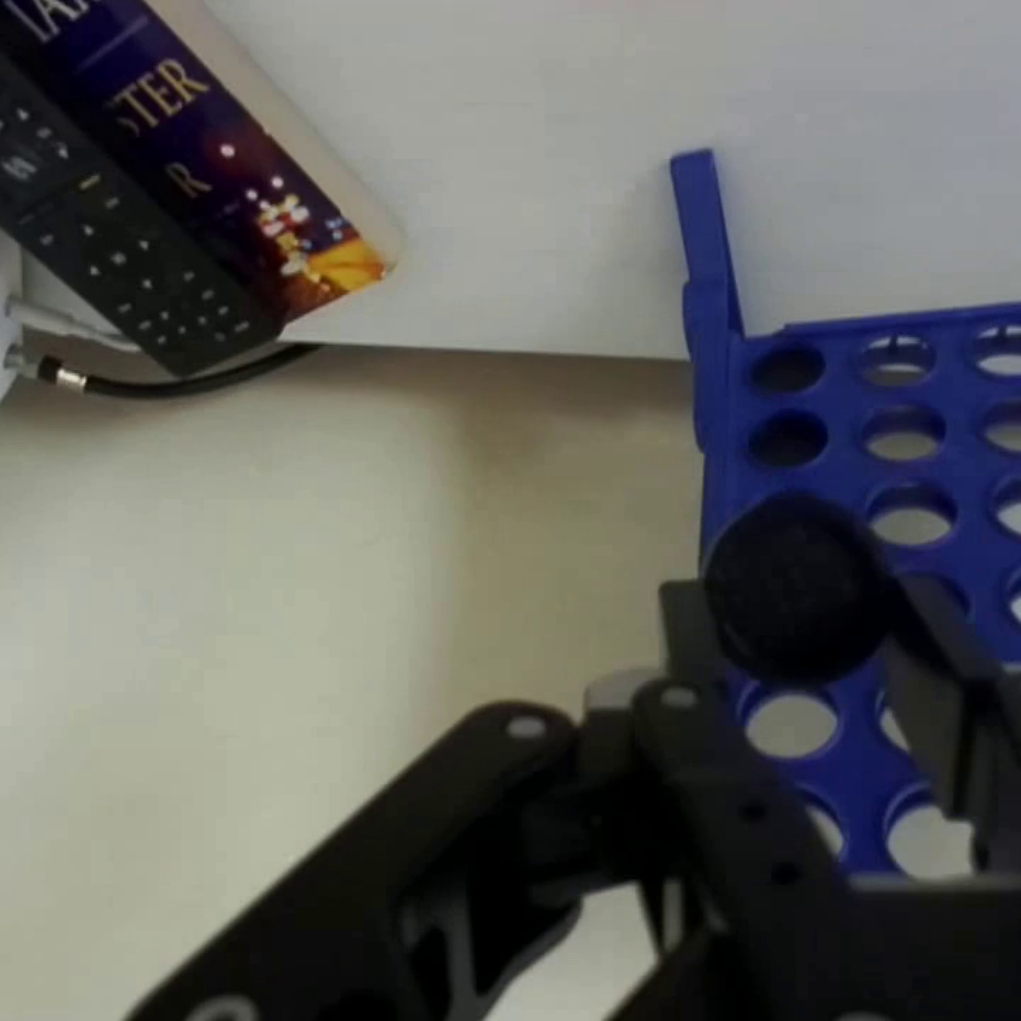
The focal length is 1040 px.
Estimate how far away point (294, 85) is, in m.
0.35
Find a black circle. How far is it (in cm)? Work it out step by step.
Position in the image: (796, 586)
Opposite edges: (747, 513), (846, 674)
Size in the image = sqrt((846 - 747)**2 + (674 - 513)**2) = 189 px
Actual size ~ 3.1 cm
Distance = focal length * actual size / size in the image = 1040 * 3.1 / 189 = 17.1 cm
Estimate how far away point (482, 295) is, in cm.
40.8
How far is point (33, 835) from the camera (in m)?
0.35
